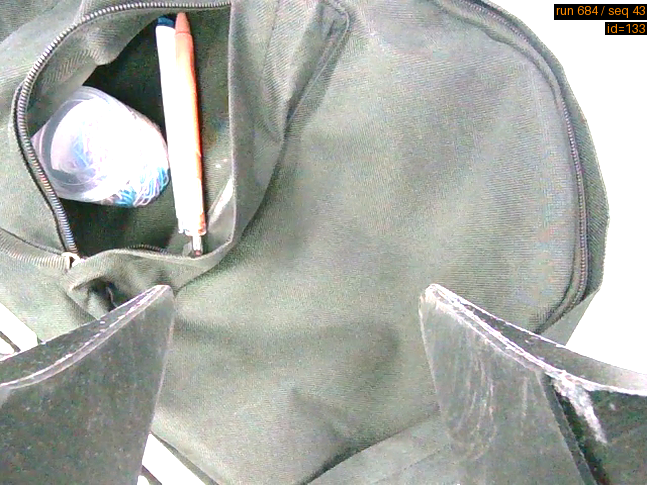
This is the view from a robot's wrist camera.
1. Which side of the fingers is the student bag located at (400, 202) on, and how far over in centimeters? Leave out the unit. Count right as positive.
+5.3
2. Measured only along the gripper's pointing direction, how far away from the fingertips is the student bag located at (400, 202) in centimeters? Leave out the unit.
7.7
